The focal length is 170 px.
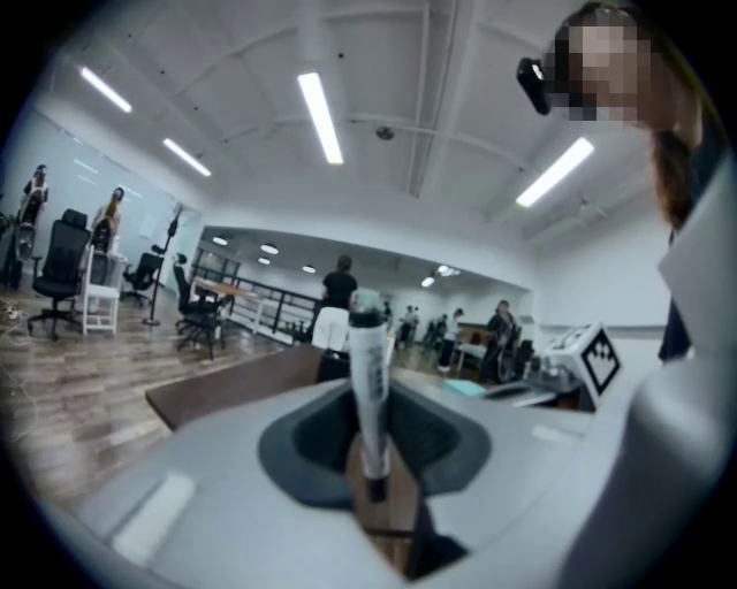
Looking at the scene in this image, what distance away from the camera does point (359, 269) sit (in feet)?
17.375

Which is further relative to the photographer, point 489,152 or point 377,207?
point 377,207

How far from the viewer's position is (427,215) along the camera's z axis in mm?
2906

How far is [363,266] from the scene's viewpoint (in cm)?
530.0

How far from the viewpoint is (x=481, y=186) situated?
2.318 meters

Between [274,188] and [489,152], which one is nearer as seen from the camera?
[489,152]

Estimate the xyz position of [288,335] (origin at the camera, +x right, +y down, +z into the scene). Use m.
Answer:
(-1.602, 0.808, 3.172)

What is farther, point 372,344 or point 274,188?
point 274,188

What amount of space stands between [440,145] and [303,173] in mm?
2877

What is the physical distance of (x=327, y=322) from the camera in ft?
6.625

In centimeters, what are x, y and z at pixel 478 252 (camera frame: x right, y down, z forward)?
(193.2, -74.9, 275.5)

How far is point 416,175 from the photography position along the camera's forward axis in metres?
2.493

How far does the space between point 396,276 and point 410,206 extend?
8.024ft

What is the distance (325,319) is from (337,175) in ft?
9.804

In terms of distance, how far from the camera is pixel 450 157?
79.47 inches

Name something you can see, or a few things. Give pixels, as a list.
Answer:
- grey-white marker (370, 379)

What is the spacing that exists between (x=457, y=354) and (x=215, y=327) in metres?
5.012

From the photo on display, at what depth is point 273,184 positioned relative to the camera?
10.763 ft
